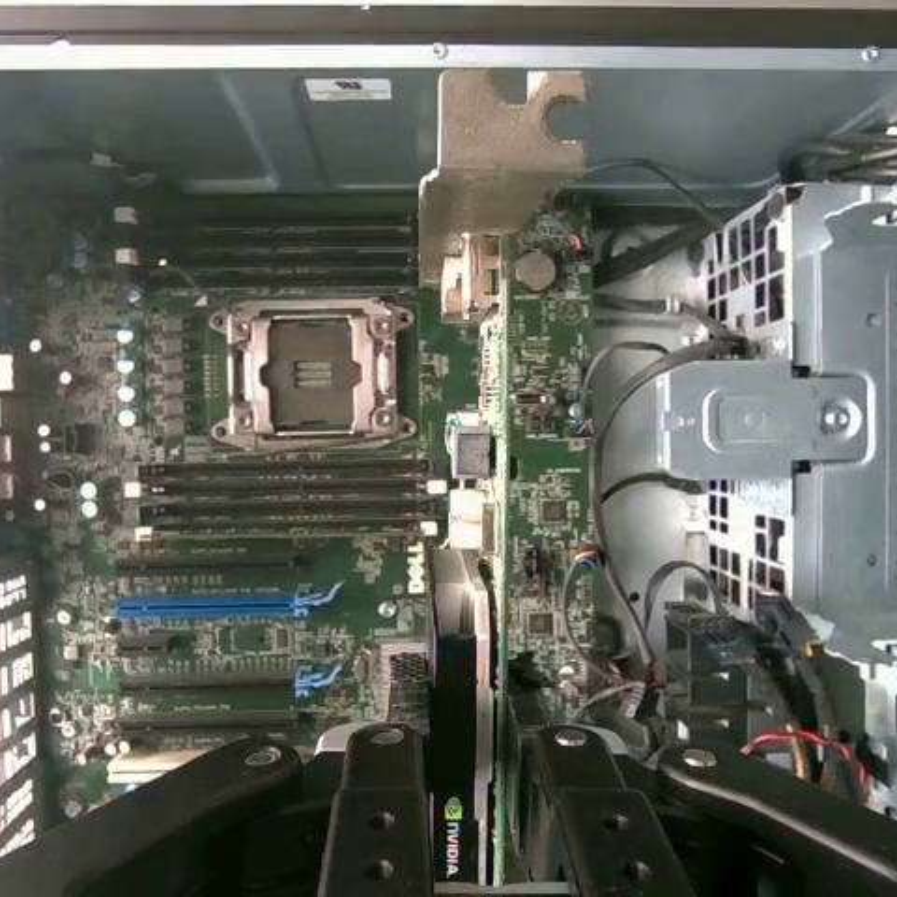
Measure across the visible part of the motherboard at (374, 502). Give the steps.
True span: about 27.8 cm
Edges: (31, 507), (586, 499)
Apparent span = sqrt((586 - 31)^2 + (507 - 499)^2) = 555 px
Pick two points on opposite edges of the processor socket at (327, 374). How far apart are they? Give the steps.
True span: about 8.3 cm
Edges: (228, 374), (395, 374)
Apparent span = 395 - 228 = 167 px
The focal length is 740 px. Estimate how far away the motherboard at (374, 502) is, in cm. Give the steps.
Depth = focal length * true span / apparent span = 740 * 27.8 / 555 = 37.1 cm
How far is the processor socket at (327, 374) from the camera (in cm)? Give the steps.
Depth = focal length * true span / apparent span = 740 * 8.3 / 167 = 36.8 cm
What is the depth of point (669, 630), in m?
0.333
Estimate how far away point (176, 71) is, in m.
0.246
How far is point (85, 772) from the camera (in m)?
0.377
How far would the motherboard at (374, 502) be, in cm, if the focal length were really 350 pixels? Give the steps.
Depth = focal length * true span / apparent span = 350 * 27.8 / 555 = 17.5 cm
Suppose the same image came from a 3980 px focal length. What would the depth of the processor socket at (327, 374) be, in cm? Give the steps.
Depth = focal length * true span / apparent span = 3980 * 8.3 / 167 = 197.8 cm
